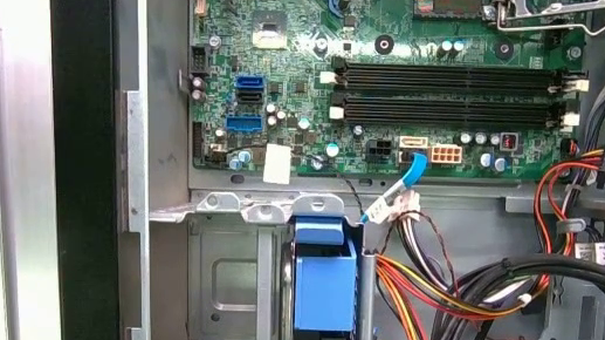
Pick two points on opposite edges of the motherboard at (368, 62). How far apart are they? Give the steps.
Actual span ≈ 24.5 cm
Edge pixels: (191, 60), (581, 66)
Span in pixels = √((581 - 191)² + (66 - 60)²) = 390 px
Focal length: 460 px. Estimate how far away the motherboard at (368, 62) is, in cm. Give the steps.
Depth = focal length × actual span / span in pixels = 460 × 24.5 / 390 = 28.9 cm
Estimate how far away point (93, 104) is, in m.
0.141
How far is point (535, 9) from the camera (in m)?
0.286
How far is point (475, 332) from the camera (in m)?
0.324
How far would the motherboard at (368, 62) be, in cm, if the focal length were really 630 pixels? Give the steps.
Depth = focal length × actual span / span in pixels = 630 × 24.5 / 390 = 39.6 cm
